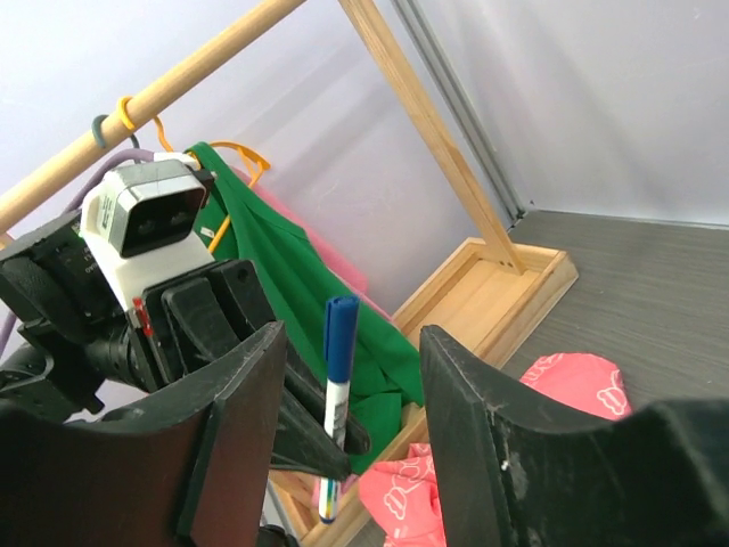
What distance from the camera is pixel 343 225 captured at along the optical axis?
0.829 metres

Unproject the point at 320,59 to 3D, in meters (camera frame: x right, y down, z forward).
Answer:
(-0.063, -0.367, 0.747)

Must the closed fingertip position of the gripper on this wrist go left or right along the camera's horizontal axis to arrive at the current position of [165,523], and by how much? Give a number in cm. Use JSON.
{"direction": "left", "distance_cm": 2.6}

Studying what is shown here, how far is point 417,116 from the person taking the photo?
66.0 cm

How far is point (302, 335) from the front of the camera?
59.6 centimetres

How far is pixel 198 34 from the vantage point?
65.9 centimetres

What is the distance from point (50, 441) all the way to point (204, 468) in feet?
0.116

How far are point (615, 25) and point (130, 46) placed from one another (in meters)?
0.651

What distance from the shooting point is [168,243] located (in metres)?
0.240

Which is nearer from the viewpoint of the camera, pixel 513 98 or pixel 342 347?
pixel 342 347

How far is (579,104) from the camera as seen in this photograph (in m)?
0.680

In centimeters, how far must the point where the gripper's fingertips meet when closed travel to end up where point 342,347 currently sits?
3.9

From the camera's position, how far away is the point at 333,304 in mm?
179

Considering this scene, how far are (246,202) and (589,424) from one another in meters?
0.579

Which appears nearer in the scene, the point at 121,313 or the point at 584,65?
the point at 121,313

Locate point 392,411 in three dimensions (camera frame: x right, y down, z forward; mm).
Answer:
(52, 203, 681)

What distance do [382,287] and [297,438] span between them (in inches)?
26.99

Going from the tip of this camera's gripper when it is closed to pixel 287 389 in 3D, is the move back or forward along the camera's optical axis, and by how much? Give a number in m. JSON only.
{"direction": "forward", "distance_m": 0.077}

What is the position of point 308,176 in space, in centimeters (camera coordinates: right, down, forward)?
(-8.8, -17.9, 78.1)

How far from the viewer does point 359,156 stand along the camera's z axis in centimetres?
81.3

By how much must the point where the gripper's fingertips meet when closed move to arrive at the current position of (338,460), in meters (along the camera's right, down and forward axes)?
(-0.007, 0.067, 0.057)

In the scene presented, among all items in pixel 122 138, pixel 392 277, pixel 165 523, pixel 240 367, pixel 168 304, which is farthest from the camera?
pixel 392 277

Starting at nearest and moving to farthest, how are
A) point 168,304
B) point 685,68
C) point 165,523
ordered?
1. point 165,523
2. point 168,304
3. point 685,68

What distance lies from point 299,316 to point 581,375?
37.6cm

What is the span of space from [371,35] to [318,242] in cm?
32.0

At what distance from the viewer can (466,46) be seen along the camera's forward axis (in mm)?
763

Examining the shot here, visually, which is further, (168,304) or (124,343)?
(124,343)
